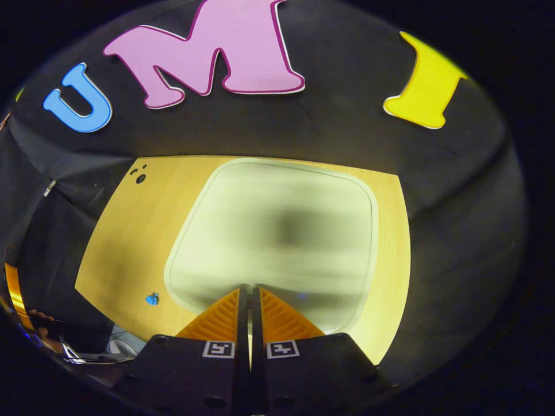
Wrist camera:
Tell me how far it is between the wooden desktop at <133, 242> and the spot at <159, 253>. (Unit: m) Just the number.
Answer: 0.129
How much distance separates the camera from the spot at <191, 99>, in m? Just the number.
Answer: 0.306
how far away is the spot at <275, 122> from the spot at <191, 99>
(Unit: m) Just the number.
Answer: 0.199
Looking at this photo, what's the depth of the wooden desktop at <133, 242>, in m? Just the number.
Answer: 0.453
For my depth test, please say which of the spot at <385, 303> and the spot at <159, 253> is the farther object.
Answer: spot at <159, 253>
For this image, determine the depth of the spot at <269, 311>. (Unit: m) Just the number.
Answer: 0.102
